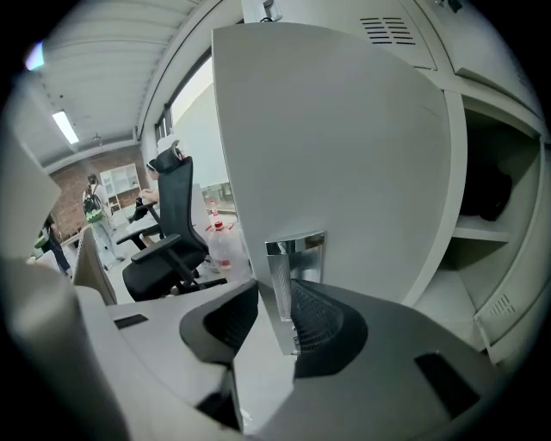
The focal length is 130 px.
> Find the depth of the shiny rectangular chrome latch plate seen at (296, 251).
approx. 3.7 in
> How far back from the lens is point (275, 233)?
approx. 3.7 in
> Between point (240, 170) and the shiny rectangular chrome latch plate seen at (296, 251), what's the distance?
approx. 2.8 in
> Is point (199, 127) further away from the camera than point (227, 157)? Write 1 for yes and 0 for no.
1
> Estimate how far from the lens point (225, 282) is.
approx. 38.4 in
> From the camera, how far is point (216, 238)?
approx. 37.0 in
